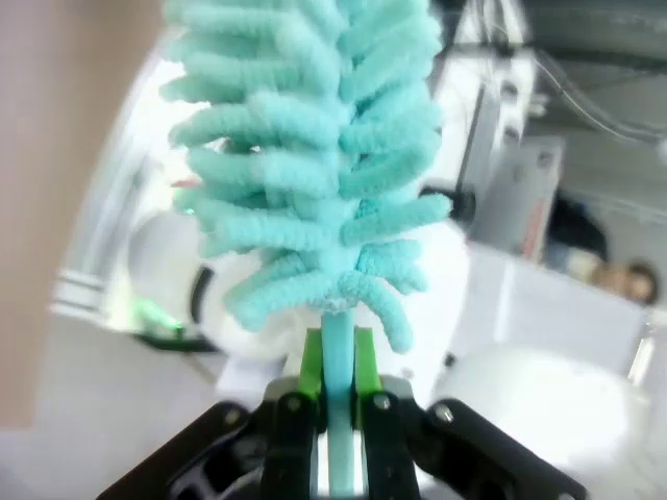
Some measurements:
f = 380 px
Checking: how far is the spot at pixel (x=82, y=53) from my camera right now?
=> Somewhere near 0.242m.
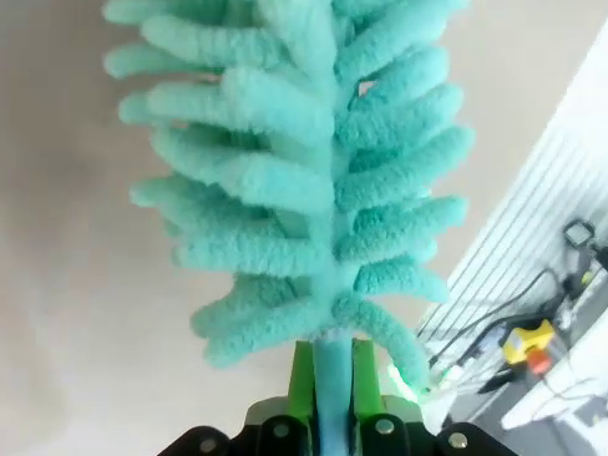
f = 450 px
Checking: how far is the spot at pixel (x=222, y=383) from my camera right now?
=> Somewhere near 0.342m.
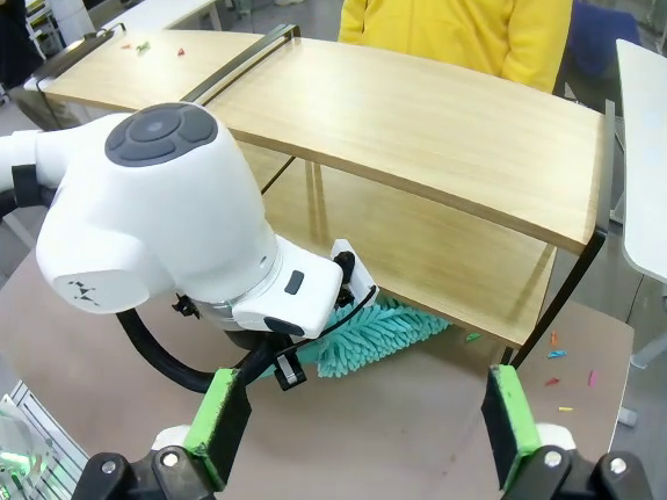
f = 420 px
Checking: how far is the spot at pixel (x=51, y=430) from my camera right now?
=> Somewhere near 0.655m.
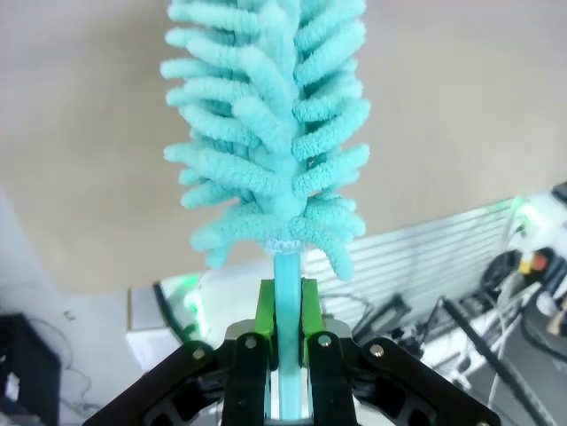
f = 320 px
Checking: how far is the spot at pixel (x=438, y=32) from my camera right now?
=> Somewhere near 0.248m.
